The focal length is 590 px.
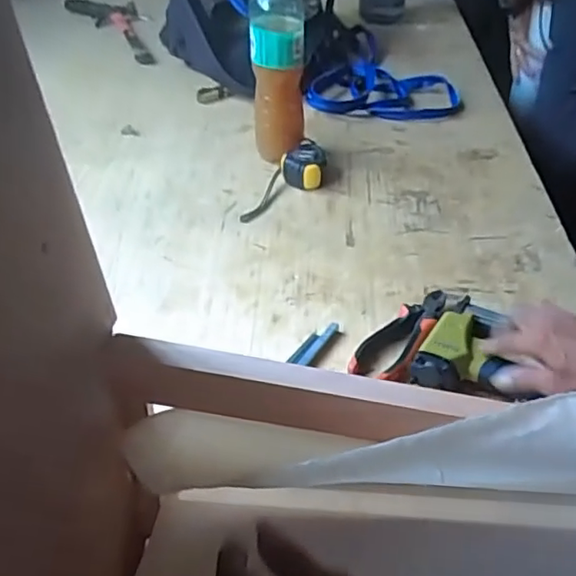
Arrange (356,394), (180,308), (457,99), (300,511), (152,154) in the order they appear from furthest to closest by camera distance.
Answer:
(457,99)
(152,154)
(180,308)
(300,511)
(356,394)

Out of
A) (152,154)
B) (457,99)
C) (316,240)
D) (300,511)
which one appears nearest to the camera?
(300,511)

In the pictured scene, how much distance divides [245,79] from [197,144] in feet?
0.669

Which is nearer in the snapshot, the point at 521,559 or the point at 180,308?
the point at 521,559

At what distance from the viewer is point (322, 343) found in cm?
68.5

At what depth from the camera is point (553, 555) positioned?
0.427 meters

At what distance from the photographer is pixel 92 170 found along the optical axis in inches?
41.94

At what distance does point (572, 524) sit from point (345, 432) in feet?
0.690

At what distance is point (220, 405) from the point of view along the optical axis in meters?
0.441

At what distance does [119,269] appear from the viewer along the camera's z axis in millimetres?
814

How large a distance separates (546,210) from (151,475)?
0.767 metres

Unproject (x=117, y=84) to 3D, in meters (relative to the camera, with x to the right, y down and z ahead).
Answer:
(-0.335, -0.396, 1.361)

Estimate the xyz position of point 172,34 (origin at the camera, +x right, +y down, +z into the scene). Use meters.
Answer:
(-0.232, -0.516, 1.421)

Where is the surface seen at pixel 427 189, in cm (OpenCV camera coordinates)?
(22.5, -15.1, 96.8)

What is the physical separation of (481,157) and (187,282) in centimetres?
57.3

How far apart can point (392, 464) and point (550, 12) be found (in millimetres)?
1261

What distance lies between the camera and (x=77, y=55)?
142.7cm

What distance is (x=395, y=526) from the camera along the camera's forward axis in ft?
1.499

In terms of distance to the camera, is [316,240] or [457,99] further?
[457,99]

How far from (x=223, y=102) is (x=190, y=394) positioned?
91.9cm

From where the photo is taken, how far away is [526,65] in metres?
1.452

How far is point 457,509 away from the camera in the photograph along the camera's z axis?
18.20 inches
